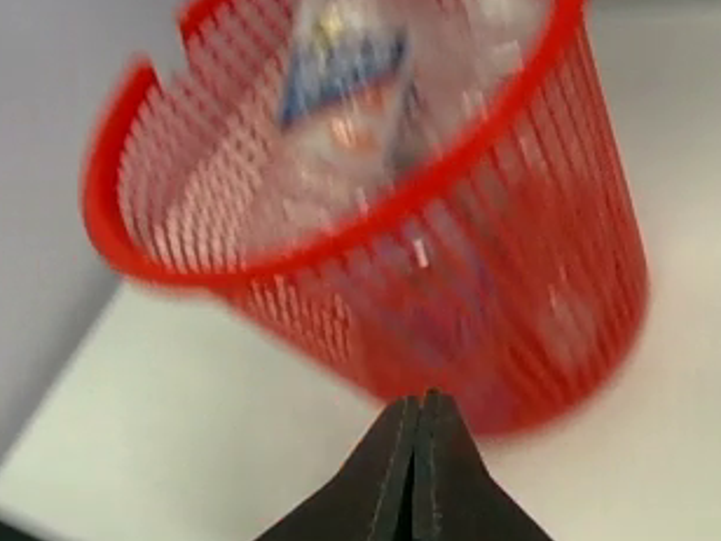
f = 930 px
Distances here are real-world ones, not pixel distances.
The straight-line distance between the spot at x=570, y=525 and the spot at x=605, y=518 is 0.018 metres.
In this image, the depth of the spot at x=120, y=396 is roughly 0.697 metres.
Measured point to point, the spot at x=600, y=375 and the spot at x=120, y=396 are 0.382 metres apart.
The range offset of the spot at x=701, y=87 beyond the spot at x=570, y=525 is 0.134 metres.
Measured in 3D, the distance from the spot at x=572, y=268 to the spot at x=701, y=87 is 0.250 metres.
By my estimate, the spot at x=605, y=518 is 0.437 metres from the camera.
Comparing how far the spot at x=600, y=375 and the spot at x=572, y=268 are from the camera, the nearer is the spot at x=572, y=268.
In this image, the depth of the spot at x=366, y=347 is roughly 0.407 metres.
